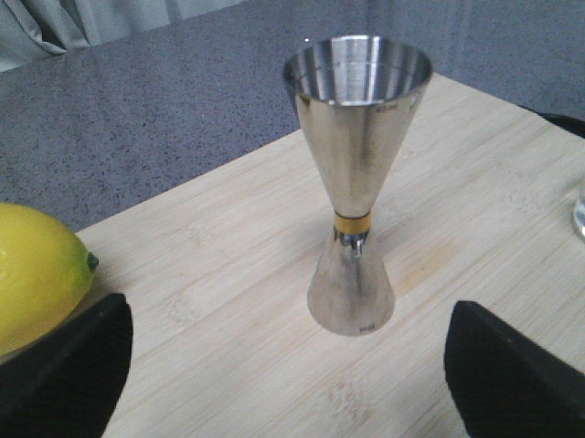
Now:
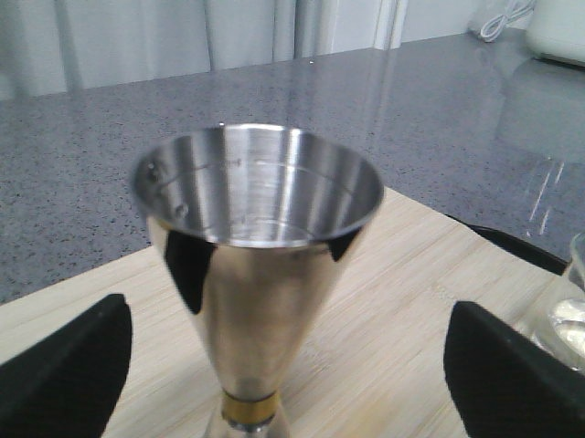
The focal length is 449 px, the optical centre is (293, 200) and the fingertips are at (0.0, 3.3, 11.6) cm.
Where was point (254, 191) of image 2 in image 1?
[350, 83]
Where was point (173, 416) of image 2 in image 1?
[297, 253]
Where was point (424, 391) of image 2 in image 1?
[484, 238]
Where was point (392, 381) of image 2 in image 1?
[458, 232]
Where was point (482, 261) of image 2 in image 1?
[547, 143]
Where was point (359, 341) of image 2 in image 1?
[432, 207]
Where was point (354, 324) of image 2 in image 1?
[428, 195]
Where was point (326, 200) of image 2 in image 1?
[397, 83]
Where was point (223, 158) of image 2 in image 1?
[330, 61]
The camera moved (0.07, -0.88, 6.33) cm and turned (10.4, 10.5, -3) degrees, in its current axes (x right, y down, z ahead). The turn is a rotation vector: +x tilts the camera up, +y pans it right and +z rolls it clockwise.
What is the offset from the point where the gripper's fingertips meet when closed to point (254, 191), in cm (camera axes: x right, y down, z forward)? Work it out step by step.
Same point in image 1: (350, 83)
Lens distortion: small, but there's too little parallax to triangulate reliably
Estimated depth ≈ 10.2 cm
Right of the camera = (x - centre x) · depth / focal length = (254 - 293) · 10.2 / 449 = -0.9 cm
Down from the camera = (y - centre y) · depth / focal length = (191 - 200) · 10.2 / 449 = -0.2 cm
From the fingertips = (right, down, depth) - fingertips = (-0.9, -0.2, 10.2) - (0.0, 3.3, 11.6) = (-0.9, -3.5, -1.4) cm
Between the fingers? no
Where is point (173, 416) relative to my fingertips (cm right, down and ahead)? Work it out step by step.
Same point in image 1: (297, 253)
Lens distortion: small
Corrected for the turn = (297, 253) rotated by (-10.4, -10.5, 3) degrees = (207, 338)
Shift in y = 338 - 416 = -78 px
Pixels from centre = 338 - 200 = 138 px
Depth = (focal length · move down - pixels from centre · move ahead) / shift = (449 · (-0.88) - 138 · 6.33) / (-78) = (-395.12 - 873.54) / (-78) = -1268.66 / (-78) = 16.3 cm
Right of the camera = (x - centre x) · depth / focal length = (173 - 293) · 16.3 / 449 = -4.4 cm
Down from the camera = (y - centre y) · depth / focal length = (416 - 200) · 16.3 / 449 = 7.8 cm
From the fingertips = (right, down, depth) - fingertips = (-4.4, 7.8, 16.3) - (0.0, 3.3, 11.6) = (-4.4, 4.5, 4.7) cm
Between the fingers? no
